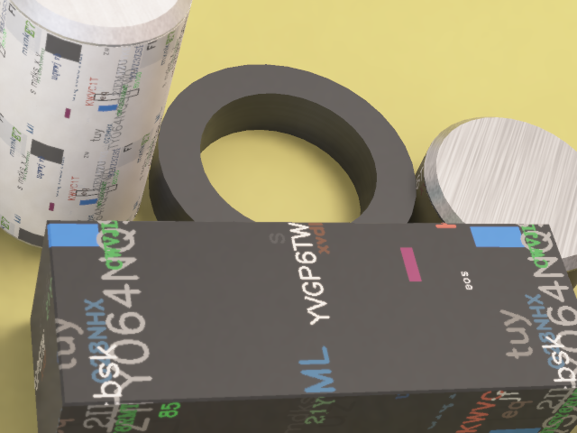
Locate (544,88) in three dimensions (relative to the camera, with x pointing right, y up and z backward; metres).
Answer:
(0.128, 0.064, -0.635)

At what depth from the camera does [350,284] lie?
44.6 centimetres

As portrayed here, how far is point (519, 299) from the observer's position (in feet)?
1.514

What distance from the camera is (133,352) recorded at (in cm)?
40.7

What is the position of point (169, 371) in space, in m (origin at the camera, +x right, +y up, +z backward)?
(-0.038, -0.049, -0.406)

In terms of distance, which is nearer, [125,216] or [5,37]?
[5,37]

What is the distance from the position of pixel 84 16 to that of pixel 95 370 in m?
0.114

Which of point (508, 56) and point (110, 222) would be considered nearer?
point (110, 222)

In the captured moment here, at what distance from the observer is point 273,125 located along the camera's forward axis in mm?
568

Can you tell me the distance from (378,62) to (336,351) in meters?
0.226

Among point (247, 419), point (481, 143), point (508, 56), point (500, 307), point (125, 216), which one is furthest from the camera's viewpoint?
point (508, 56)

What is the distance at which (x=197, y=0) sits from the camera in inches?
24.10

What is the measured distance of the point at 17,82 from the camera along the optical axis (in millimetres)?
435

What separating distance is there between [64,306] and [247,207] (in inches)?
5.65

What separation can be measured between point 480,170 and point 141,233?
168 mm

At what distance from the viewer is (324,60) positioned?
608 millimetres

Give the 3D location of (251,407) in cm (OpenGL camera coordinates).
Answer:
(-1.2, -6.2, -41.2)

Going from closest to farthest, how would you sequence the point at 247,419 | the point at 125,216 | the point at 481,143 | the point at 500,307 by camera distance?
the point at 247,419 < the point at 500,307 < the point at 125,216 < the point at 481,143

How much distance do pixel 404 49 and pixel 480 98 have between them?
45 mm

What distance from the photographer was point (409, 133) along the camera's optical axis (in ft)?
1.943

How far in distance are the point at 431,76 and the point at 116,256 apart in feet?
0.801

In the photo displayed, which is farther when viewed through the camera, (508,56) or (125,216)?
(508,56)

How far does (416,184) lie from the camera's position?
542 mm
